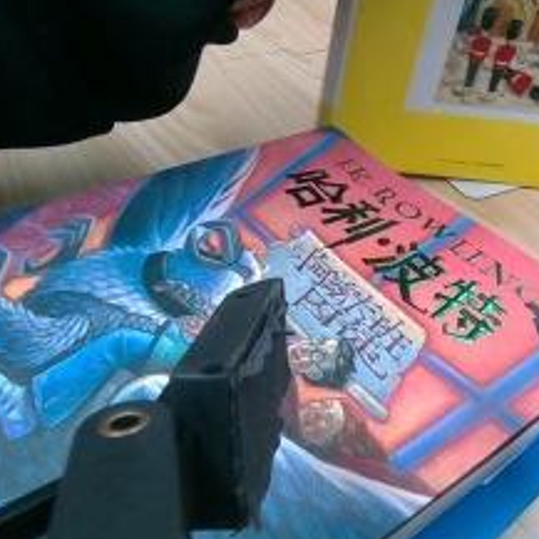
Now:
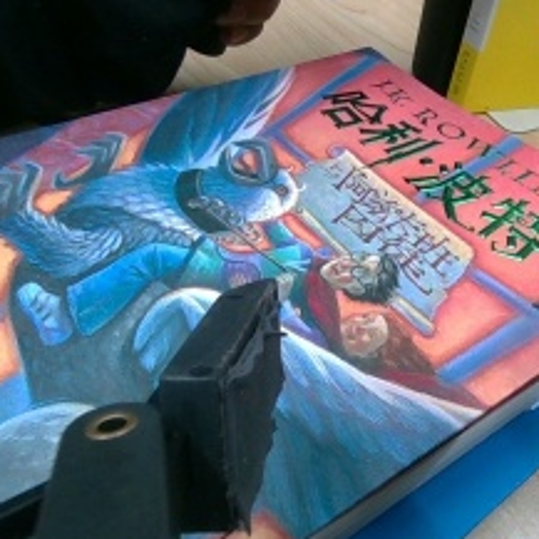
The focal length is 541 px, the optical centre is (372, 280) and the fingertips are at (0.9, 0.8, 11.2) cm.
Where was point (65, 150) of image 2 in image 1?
[35, 234]
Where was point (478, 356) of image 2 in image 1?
[428, 442]
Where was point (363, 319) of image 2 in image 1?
[321, 405]
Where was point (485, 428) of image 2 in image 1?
[436, 510]
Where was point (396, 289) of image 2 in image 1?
[352, 374]
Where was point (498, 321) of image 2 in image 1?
[447, 406]
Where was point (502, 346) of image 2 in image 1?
[451, 431]
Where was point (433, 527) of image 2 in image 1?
out of view
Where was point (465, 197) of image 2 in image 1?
[420, 279]
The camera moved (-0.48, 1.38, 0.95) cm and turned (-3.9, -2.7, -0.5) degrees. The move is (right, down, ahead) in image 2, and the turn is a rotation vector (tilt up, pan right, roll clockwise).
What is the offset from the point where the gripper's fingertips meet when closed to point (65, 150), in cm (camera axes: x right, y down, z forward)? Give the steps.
Match in image 1: (35, 234)
Lens distortion: small
Without the rotation = (35, 234) rotated by (3.9, 2.7, 0.5) degrees = (67, 196)
Disparity in y = 196 - 150 = 46 px
Pixels from centre = 196 - 280 = -84 px
Depth = (focal length × move down - pixels from centre × move ahead) / disparity = (541 × 1.38 - (-84) × 0.95) / 46 = (746.58 - (-79.8)) / 46 = 826.38 / 46 = 18.0 cm
Right of the camera = (x - centre x) × depth / focal length = (65 - 372) × 18.0 / 541 = -10.2 cm
Down from the camera = (y - centre y) × depth / focal length = (150 - 280) × 18.0 / 541 = -4.3 cm
Offset = (right, down, depth) - fingertips = (-10.2, -4.3, 18.0) - (0.9, 0.8, 11.2) = (-11.1, -5.1, 6.8) cm
Between the fingers? no
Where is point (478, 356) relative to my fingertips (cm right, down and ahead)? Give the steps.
Match in image 1: (428, 442)
Lens distortion: small
Without the rotation = (428, 442) rotated by (3.9, 2.7, 0.5) degrees = (451, 404)
Disparity in y = 404 - 356 = 48 px
Pixels from centre = 404 - 280 = 124 px
Depth = (focal length × move down - pixels from centre × move ahead) / disparity = (541 × 1.38 - 124 × 0.95) / 48 = (746.58 - 117.8) / 48 = 628.78 / 48 = 13.1 cm
Right of the camera = (x - centre x) × depth / focal length = (478 - 372) × 13.1 / 541 = 2.6 cm
Down from the camera = (y - centre y) × depth / focal length = (356 - 280) × 13.1 / 541 = 1.8 cm
Offset = (right, down, depth) - fingertips = (2.6, 1.8, 13.1) - (0.9, 0.8, 11.2) = (1.7, 1.0, 1.9) cm
Between the fingers? maybe
